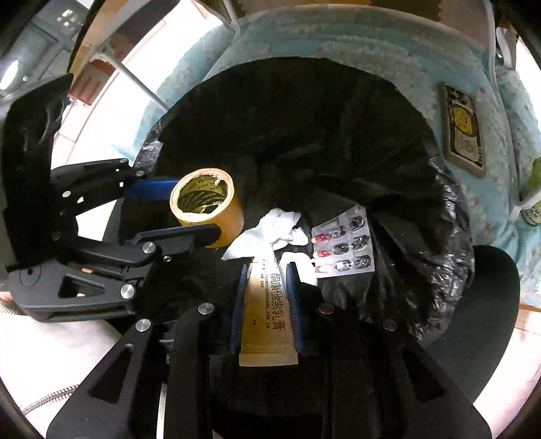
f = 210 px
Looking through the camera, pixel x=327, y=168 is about 16.9cm away.
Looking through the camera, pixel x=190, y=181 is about 14.2cm away.
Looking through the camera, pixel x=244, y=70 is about 11.1cm away.
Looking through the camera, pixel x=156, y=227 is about 17.6cm away.
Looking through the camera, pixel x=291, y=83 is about 11.0cm away.
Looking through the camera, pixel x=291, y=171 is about 20.8cm away.
